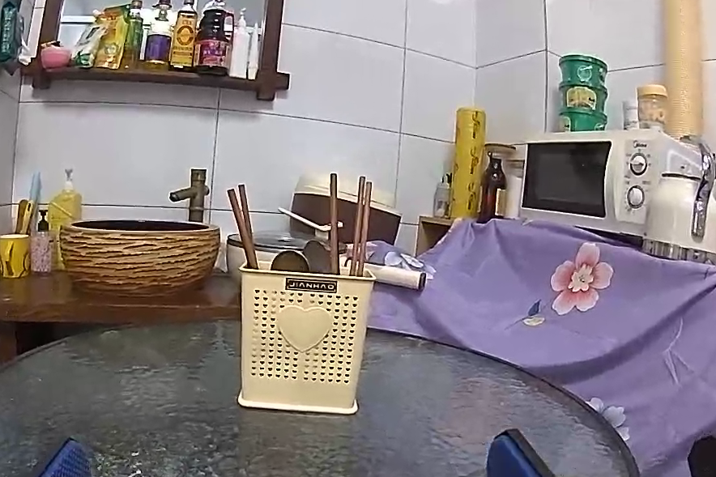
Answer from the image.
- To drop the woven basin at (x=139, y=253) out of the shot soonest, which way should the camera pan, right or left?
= right
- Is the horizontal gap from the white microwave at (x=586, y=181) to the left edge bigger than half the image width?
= yes
